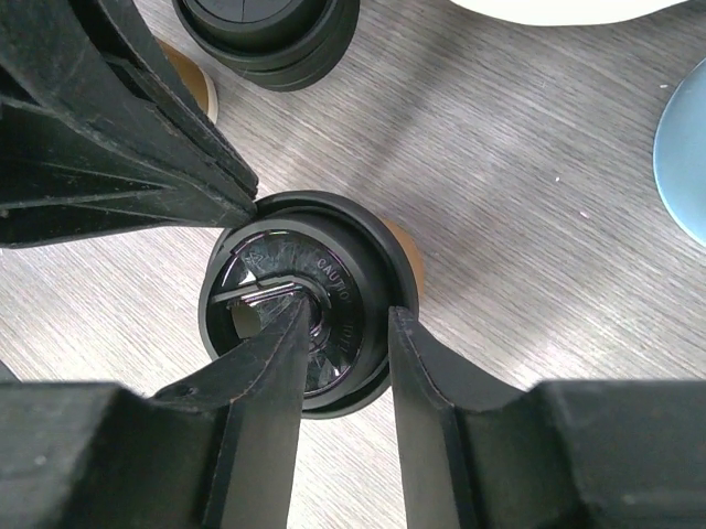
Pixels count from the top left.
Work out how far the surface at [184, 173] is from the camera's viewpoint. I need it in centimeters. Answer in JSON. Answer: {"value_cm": 11.7}
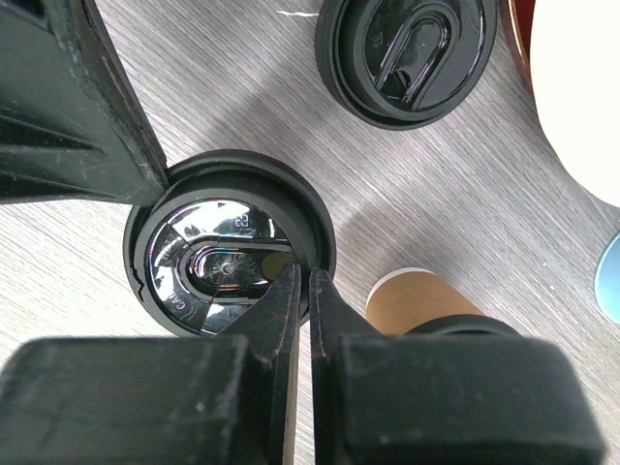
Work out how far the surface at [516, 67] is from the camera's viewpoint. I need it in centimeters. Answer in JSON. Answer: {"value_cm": 22.2}
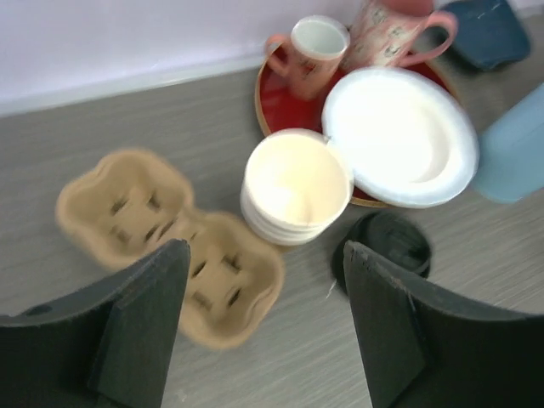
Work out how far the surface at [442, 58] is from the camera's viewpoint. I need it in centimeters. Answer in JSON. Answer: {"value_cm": 55.8}
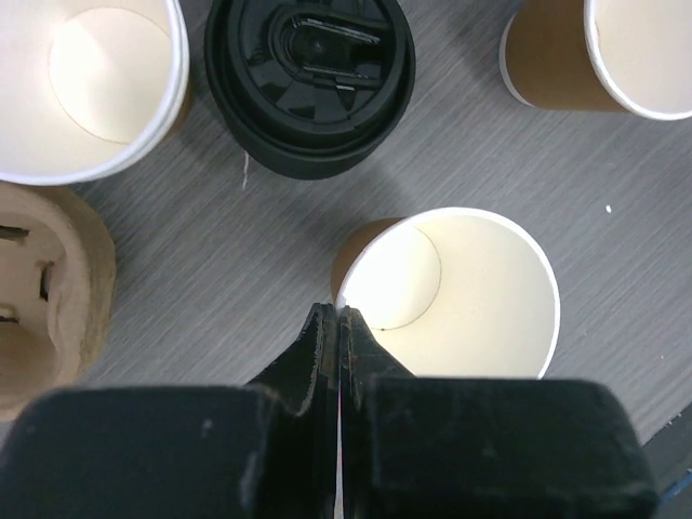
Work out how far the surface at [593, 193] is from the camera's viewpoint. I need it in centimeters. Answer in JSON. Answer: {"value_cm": 28.1}
